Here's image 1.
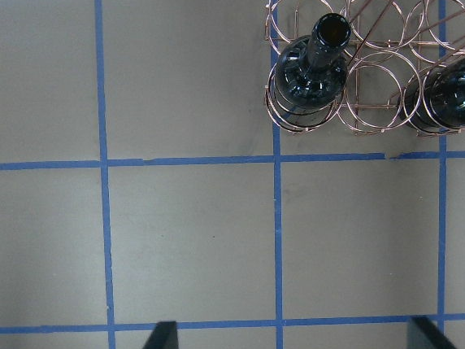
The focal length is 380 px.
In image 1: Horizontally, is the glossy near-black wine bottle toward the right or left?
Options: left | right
right
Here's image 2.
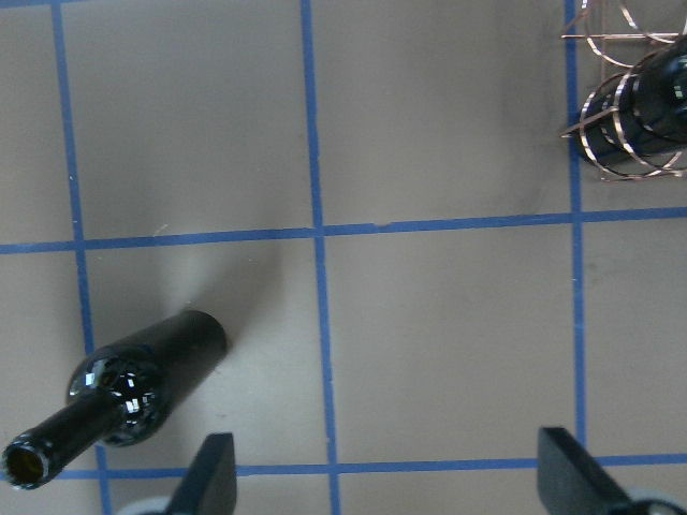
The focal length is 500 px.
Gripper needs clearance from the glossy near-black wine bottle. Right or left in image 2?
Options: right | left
right
